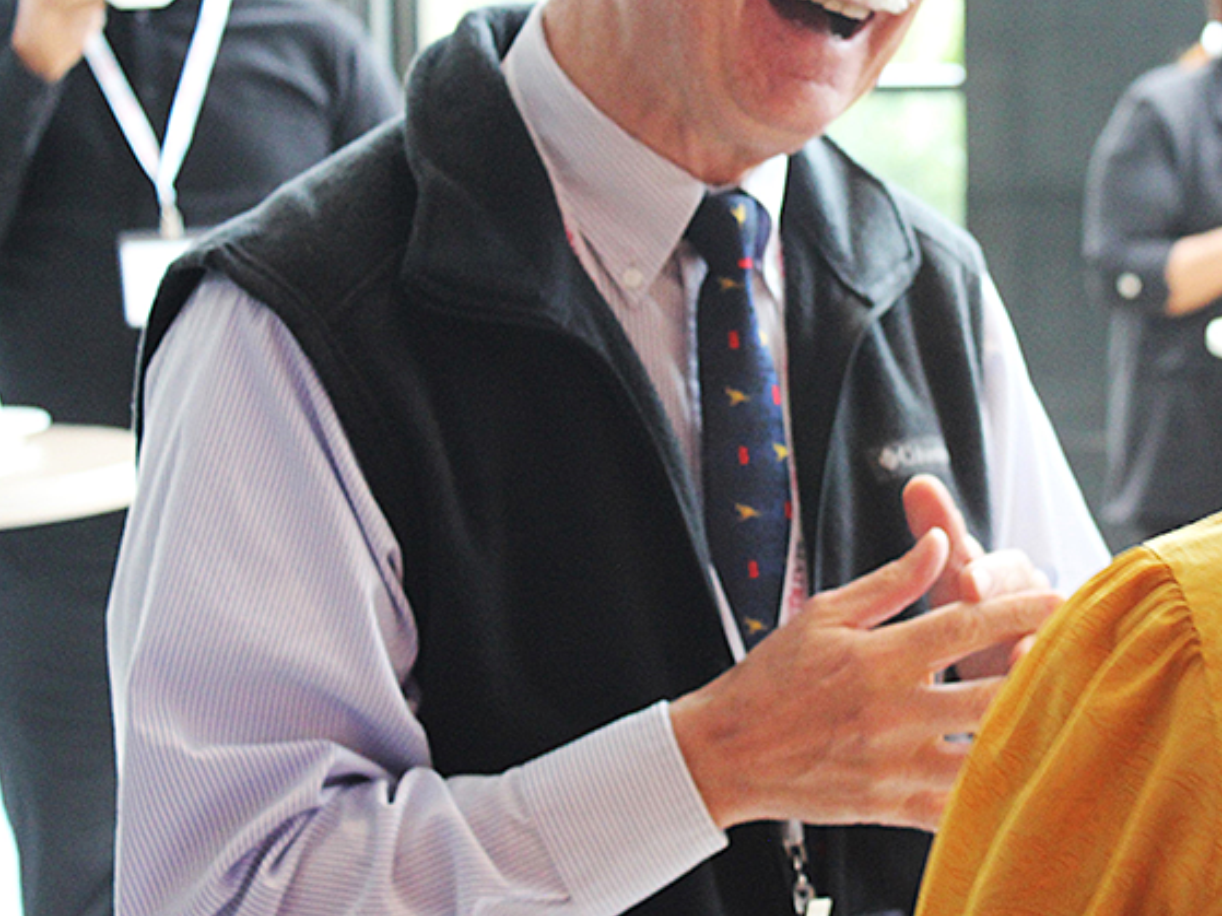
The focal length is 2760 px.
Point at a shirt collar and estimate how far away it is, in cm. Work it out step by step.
Pixel: (617, 173)
Opposite edges: (503, 73), (779, 300)
Apparent span = sqrt((779 - 503)^2 + (300 - 73)^2) = 357 px
Physical span: about 19.1 cm
Distance from the camera = focal length * physical span / apparent span = 2760 * 19.1 / 357 = 147.7 cm
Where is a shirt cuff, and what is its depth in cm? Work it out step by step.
Pixel: (619, 812)
Opposite edges: (606, 726), (635, 903)
Apparent span = sqrt((635 - 606)^2 + (903 - 726)^2) = 179 px
Physical span: about 8.4 cm
Distance from the camera = focal length * physical span / apparent span = 2760 * 8.4 / 179 = 129.5 cm
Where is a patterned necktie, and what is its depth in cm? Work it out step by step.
Pixel: (742, 416)
Opposite edges: (724, 193), (759, 639)
Apparent span = sqrt((759 - 724)^2 + (639 - 193)^2) = 447 px
Physical span: about 23.5 cm
Distance from the camera = focal length * physical span / apparent span = 2760 * 23.5 / 447 = 145.1 cm
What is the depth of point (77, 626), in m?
2.412
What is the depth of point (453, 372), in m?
1.382
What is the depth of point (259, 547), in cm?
132.0
